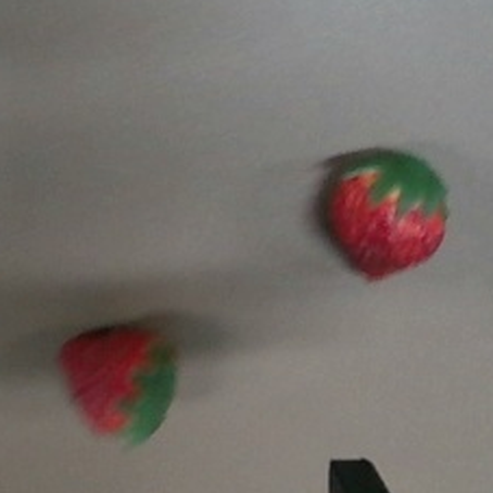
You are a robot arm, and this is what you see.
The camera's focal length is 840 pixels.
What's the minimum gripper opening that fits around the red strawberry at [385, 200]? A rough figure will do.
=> I'd say 3 centimetres.
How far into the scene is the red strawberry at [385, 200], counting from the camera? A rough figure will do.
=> 22 centimetres, roughly.
